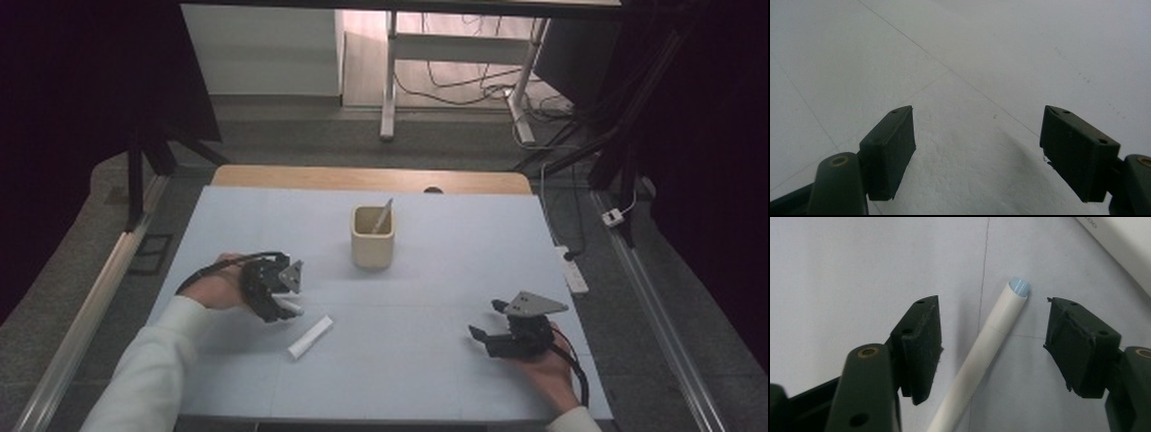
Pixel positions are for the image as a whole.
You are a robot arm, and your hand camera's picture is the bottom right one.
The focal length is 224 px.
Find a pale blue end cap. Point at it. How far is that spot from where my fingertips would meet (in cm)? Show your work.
Where the fingertips would meet: pixel (989, 325), depth ~ 10.8 cm
Pale blue end cap: pixel (1020, 286), depth ~ 11.2 cm
Forward = object depth - fingertip depth = 11.2 - 10.8 = 0.4 cm
Right of the fingertips ~ 1.6 cm
Down from the fingertips ~ -2.0 cm
Distance = sqrt(forward**2 + right**2 + down**2) = sqrt(0.4**2 + 1.6**2 + (-2.0)**2) = 2.6 cm
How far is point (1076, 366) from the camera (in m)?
0.084
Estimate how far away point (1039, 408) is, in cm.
12.5
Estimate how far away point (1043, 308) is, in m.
0.120
